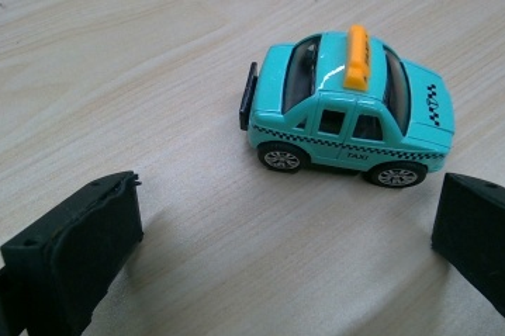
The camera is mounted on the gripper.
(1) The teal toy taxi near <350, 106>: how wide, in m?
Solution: 0.042 m
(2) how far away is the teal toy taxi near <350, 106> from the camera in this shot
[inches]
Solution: 3.3 in
